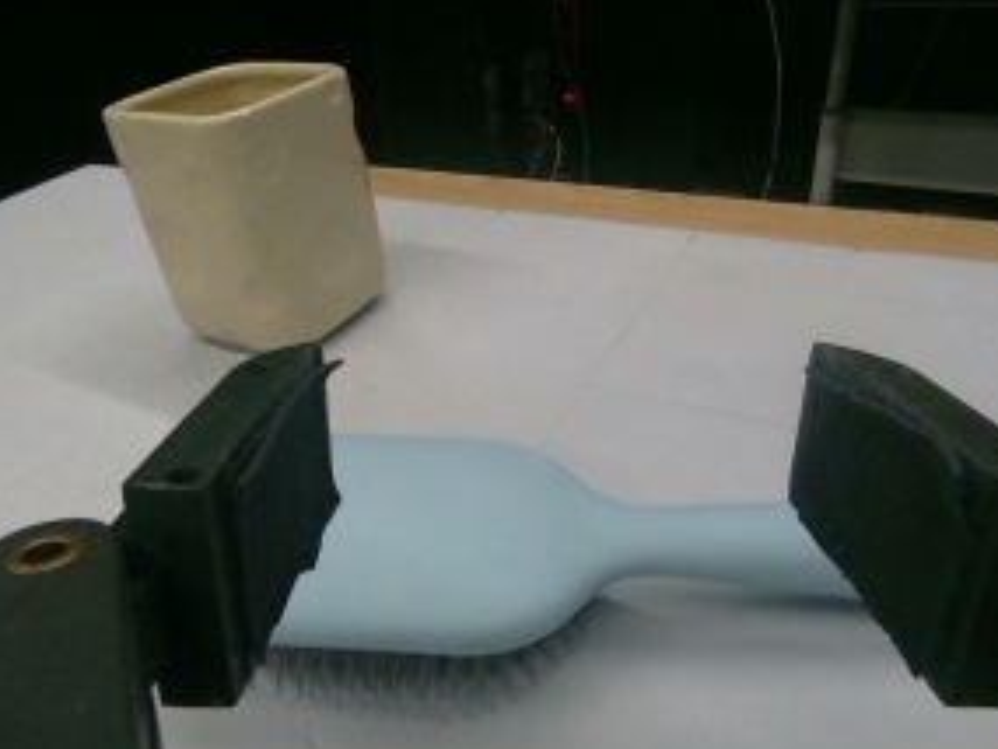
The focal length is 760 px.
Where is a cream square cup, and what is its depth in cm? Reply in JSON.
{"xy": [239, 152], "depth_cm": 27.9}
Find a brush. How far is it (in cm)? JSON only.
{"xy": [474, 544], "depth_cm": 18.2}
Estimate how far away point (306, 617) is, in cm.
17.2
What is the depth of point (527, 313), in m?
0.347
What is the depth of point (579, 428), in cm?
27.3
